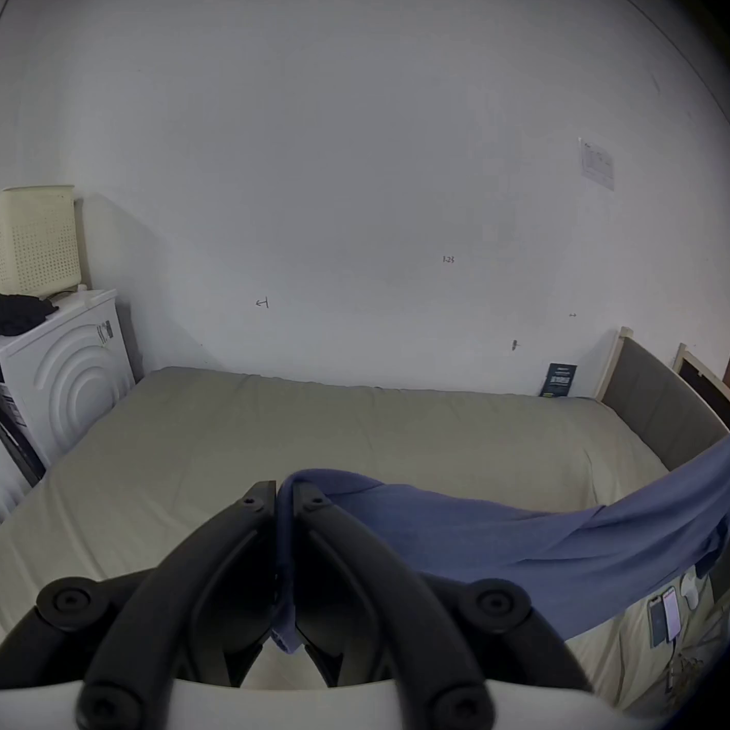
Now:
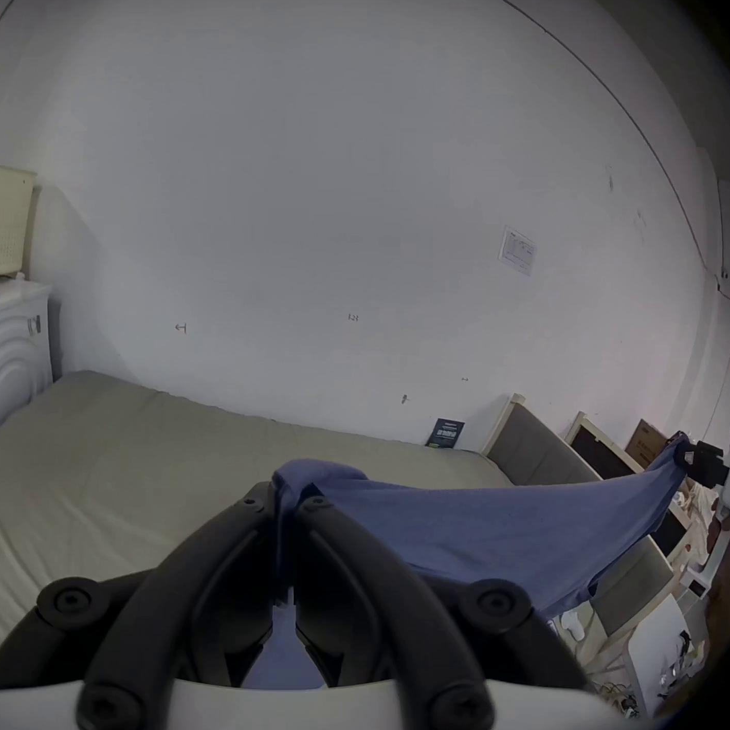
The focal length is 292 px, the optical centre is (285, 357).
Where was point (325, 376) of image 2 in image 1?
[428, 330]
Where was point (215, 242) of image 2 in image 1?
[279, 204]
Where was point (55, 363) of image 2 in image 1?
[135, 364]
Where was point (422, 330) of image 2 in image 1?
[523, 263]
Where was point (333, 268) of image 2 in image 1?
[415, 207]
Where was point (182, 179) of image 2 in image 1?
[227, 148]
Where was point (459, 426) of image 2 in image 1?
[572, 370]
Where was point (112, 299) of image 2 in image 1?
[182, 289]
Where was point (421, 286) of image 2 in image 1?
[512, 214]
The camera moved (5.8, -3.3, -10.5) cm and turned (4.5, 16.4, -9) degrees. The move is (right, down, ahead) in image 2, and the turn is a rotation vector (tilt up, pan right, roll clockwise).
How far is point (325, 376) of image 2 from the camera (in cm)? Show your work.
Match in image 1: (428, 330)
Lens distortion: too large to triangulate
Depth by eye ≈ 118.2 cm
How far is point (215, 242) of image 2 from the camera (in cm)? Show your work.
Match in image 1: (279, 204)
Lens distortion: too large to triangulate
Depth by eye ≈ 101.0 cm
